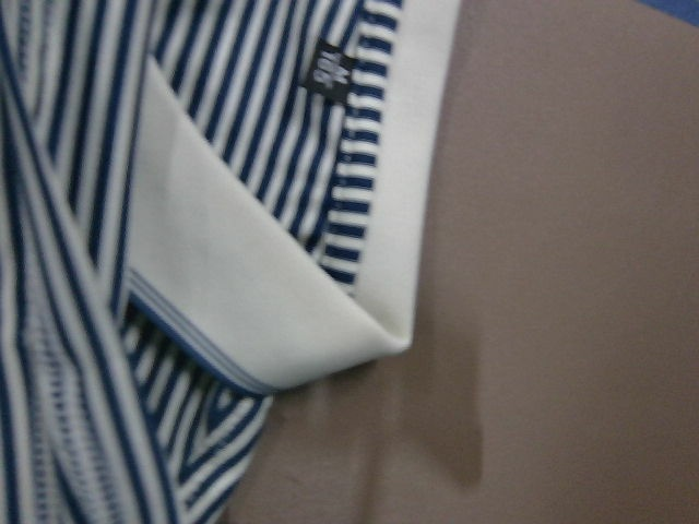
the spot at (473, 39) observed depth (cm):
16.1
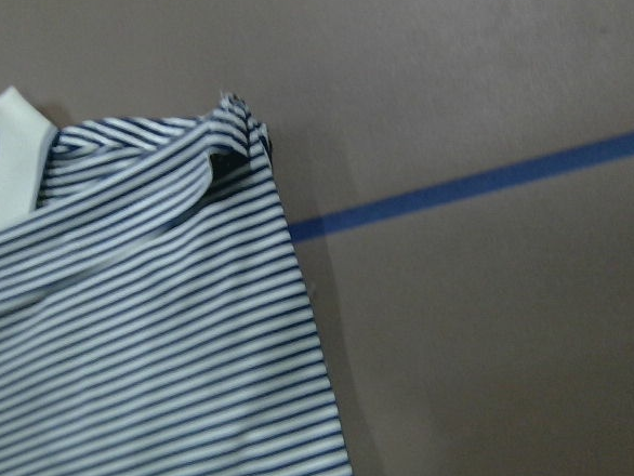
the spot at (89, 425) observed depth (cm):
25.1
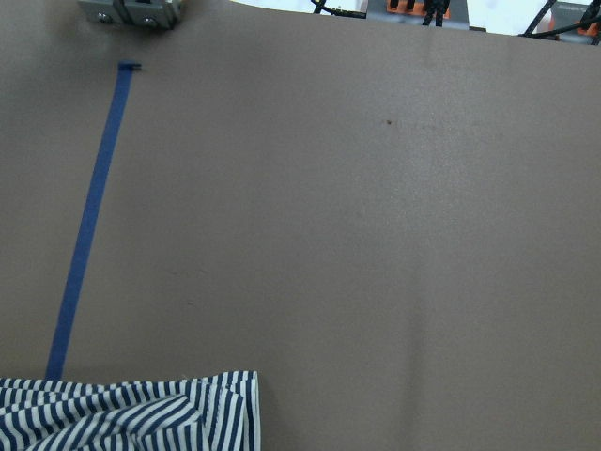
the spot at (51, 398) observed depth (cm):
24.1
